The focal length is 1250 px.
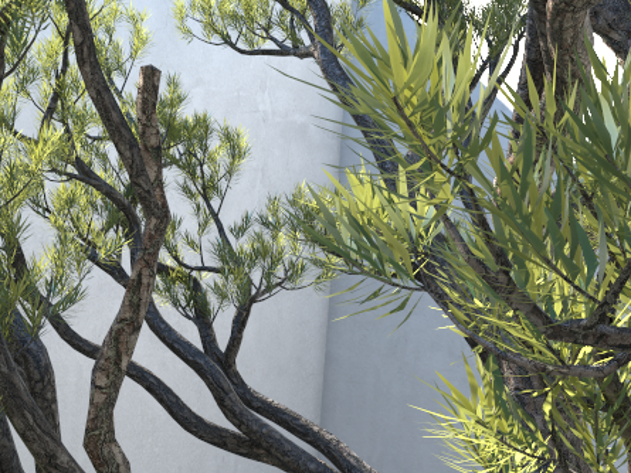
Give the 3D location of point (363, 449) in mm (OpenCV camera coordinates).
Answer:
(223, 1000, 5896)

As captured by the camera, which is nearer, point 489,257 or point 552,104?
point 489,257

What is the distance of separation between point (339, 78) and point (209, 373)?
1.65 feet

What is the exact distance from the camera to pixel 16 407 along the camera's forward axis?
38.4 inches

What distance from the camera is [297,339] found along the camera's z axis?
590 cm

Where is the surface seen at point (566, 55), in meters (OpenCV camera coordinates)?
(0.26, -0.19, 1.38)

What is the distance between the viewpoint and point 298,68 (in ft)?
19.1

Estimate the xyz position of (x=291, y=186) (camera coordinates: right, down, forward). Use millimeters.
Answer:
(-114, -231, 5822)

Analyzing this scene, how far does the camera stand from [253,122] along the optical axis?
5599 millimetres

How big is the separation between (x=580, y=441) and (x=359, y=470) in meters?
0.34

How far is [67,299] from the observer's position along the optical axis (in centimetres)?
128

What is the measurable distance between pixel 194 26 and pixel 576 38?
4.08 metres

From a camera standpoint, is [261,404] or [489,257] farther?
[261,404]

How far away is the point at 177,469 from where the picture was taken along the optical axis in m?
5.31

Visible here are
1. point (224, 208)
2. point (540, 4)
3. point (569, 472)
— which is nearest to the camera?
point (569, 472)

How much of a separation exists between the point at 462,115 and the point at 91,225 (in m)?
1.74

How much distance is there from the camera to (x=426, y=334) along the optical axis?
5.73m

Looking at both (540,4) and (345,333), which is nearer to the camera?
(540,4)

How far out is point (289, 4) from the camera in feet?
6.73

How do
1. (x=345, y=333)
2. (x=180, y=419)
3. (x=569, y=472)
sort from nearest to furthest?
(x=569, y=472) < (x=180, y=419) < (x=345, y=333)

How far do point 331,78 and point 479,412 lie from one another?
1.46 meters

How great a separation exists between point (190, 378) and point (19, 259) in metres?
3.51

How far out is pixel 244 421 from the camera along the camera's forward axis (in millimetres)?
1898
